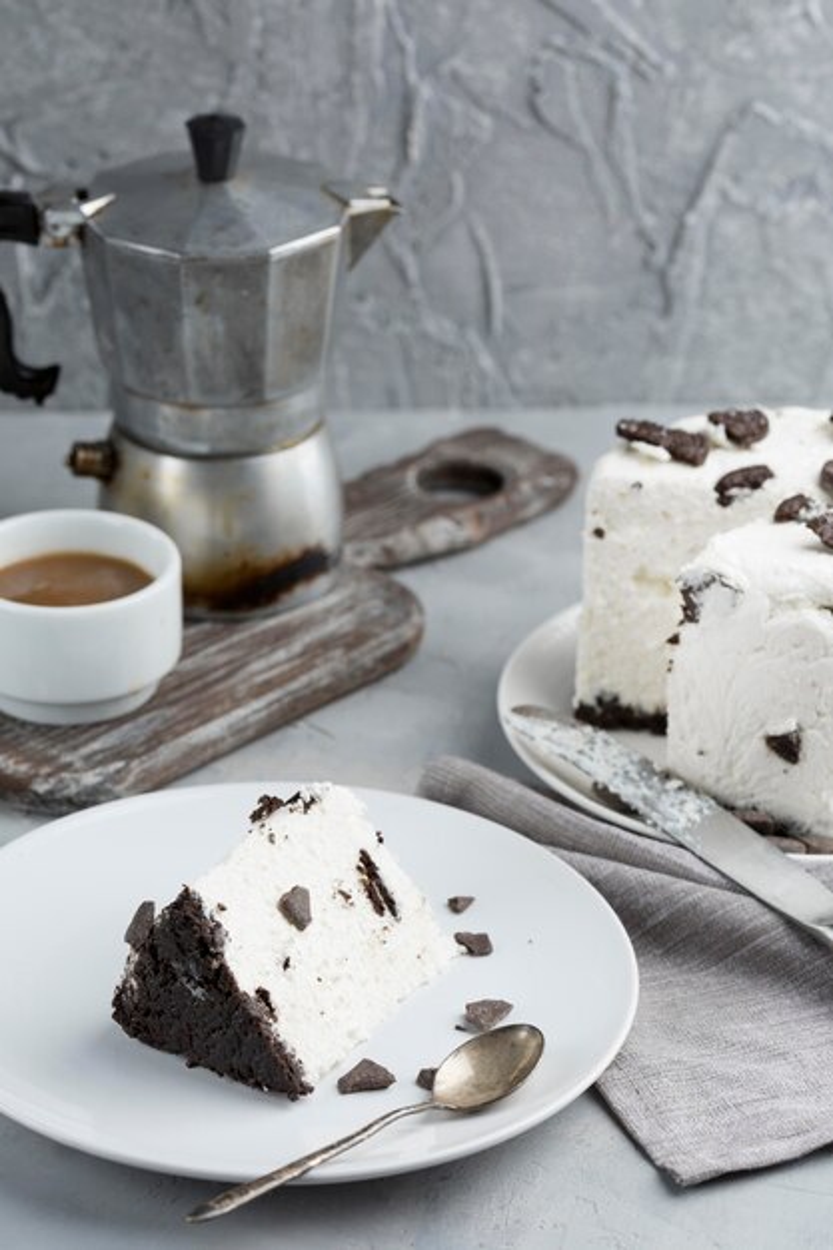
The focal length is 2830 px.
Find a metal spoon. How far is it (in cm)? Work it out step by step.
Position in the image: (450, 1093)
Edge pixels: (190, 1221), (542, 1037)
Span in pixels = sqrt((542 - 190)^2 + (1221 - 1037)^2) = 397 px
Real span ≈ 11.9 cm
Distance = focal length * real span / span in pixels = 2830 * 11.9 / 397 = 84.8 cm
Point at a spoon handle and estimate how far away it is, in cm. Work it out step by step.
Position in the image: (298, 1167)
Edge pixels: (188, 1221), (438, 1103)
Span in pixels = sqrt((438 - 188)^2 + (1221 - 1103)^2) = 276 px
Real span ≈ 7.7 cm
Distance = focal length * real span / span in pixels = 2830 * 7.7 / 276 = 79.0 cm
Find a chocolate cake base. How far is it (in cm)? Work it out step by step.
Position in the image: (200, 1001)
Edge pixels: (132, 925), (290, 1097)
Span in pixels = sqrt((290 - 132)^2 + (1097 - 925)^2) = 234 px
Real span ≈ 7.0 cm
Distance = focal length * real span / span in pixels = 2830 * 7.0 / 234 = 84.7 cm
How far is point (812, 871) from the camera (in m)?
0.973
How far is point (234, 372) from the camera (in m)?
1.111
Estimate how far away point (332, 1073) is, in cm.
86.1
